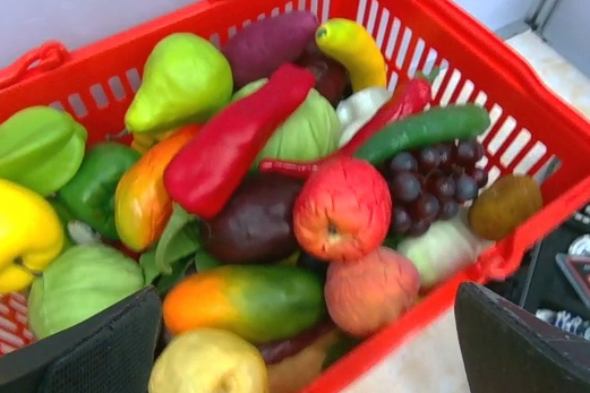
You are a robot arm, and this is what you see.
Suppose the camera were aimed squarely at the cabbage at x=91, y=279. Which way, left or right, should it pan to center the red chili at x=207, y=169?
Right
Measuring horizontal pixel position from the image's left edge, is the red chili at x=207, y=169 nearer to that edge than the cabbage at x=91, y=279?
No
